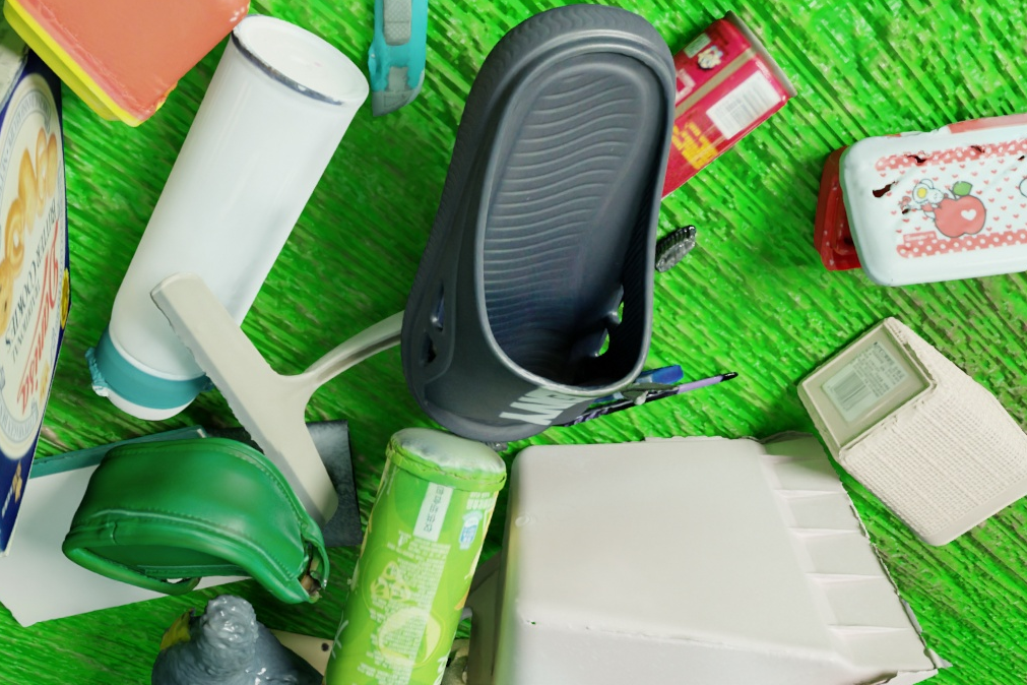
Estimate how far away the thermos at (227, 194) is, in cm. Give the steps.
Edge pixels: (314, 33), (125, 411)
Real span across the view: about 21.7 cm
Span in the image = sqrt((314 - 125)^2 + (411 - 33)^2) = 423 px
Focal length: about 930 px
Depth = focal length * real span / span in the image = 930 * 21.7 / 423 = 47.7 cm
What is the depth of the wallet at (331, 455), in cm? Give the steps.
Edge pixels: (206, 434), (349, 434)
Real span across the view: about 9.6 cm
Span in the image = 349 - 206 = 143 px
Depth = focal length * real span / span in the image = 930 * 9.6 / 143 = 62.4 cm
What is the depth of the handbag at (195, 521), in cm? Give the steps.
Edge pixels: (62, 544), (328, 563)
Real span across the view: about 15.6 cm
Span in the image = sqrt((328 - 62)^2 + (563 - 544)^2) = 267 px
Depth = focal length * real span / span in the image = 930 * 15.6 / 267 = 54.3 cm
